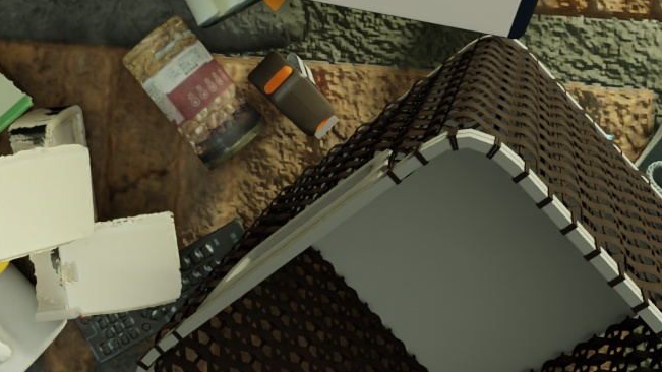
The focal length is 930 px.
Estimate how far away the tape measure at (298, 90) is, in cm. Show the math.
Endpoints: (263, 59), (332, 127)
Physical span ~ 7.1 cm
Span in pixels = sqrt((332 - 263)**2 + (127 - 59)**2) = 97 px
Depth = focal length * physical span / span in pixels = 930 * 7.1 / 97 = 68.1 cm
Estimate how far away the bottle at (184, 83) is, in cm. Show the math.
Endpoints: (148, 34), (242, 149)
Physical span ~ 10.9 cm
Span in pixels = sqrt((242 - 148)**2 + (149 - 34)**2) = 149 px
Depth = focal length * physical span / span in pixels = 930 * 10.9 / 149 = 68.0 cm
